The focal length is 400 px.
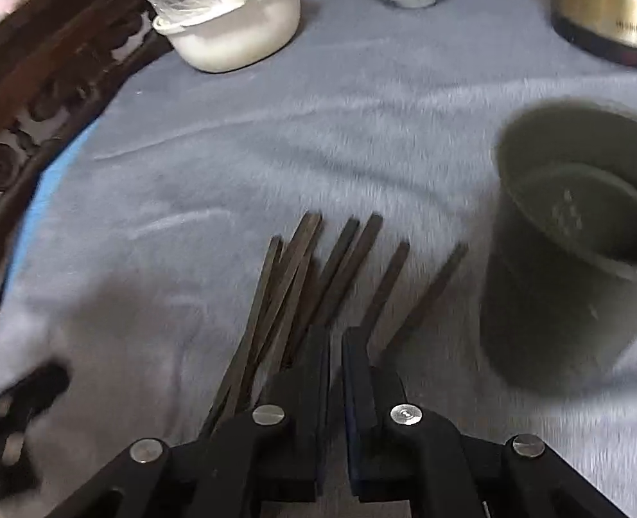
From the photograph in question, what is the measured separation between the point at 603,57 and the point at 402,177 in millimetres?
253

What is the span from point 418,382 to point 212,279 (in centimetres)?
13.9

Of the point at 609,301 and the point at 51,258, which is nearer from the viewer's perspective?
the point at 609,301

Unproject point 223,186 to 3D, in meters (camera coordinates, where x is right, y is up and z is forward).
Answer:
(-0.072, 0.054, 0.290)

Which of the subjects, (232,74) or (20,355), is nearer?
(20,355)

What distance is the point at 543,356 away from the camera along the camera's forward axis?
0.405 ft

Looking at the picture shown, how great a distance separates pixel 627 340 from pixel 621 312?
0.03 m

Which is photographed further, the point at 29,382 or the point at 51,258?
the point at 51,258

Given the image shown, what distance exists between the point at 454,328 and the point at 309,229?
0.343 feet

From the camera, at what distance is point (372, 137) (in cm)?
27.5

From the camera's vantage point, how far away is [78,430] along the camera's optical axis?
0.661ft

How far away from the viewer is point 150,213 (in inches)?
11.69

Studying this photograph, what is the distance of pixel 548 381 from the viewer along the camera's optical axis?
137 mm

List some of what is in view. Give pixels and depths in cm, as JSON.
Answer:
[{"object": "dark perforated holder cup", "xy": [581, 294], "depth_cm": 8.9}]

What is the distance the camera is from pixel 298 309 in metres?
0.21

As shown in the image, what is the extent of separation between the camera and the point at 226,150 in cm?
31.4

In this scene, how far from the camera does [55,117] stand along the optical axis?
1.383 ft

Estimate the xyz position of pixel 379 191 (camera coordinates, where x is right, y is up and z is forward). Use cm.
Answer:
(3.8, 4.3, 24.5)
